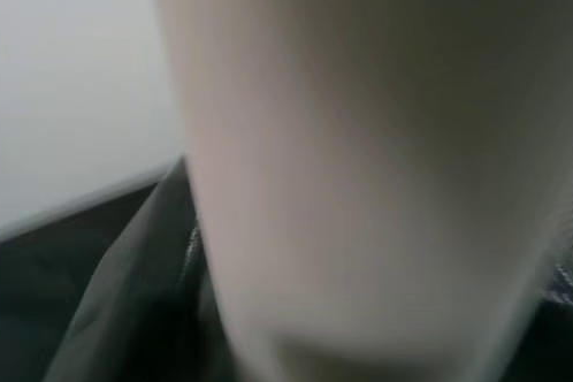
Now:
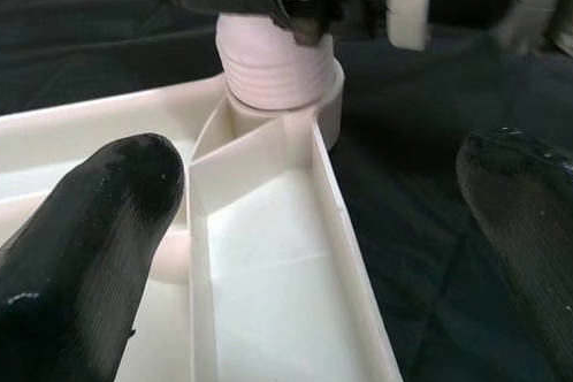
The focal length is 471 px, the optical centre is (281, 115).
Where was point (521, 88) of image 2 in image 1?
out of view
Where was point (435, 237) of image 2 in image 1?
out of view
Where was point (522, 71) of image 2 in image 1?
out of view
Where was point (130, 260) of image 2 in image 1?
on the gripper
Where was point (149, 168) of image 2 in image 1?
on the gripper
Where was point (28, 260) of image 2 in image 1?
on the gripper
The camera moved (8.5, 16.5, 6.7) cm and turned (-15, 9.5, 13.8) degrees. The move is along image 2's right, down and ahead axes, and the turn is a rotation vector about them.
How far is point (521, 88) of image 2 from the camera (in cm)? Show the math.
Same point in image 1: out of view, so can't triangulate
Depth ≈ 27.6 cm
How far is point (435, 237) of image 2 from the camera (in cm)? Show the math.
Same point in image 1: out of view, so can't triangulate
Depth ≈ 20.4 cm
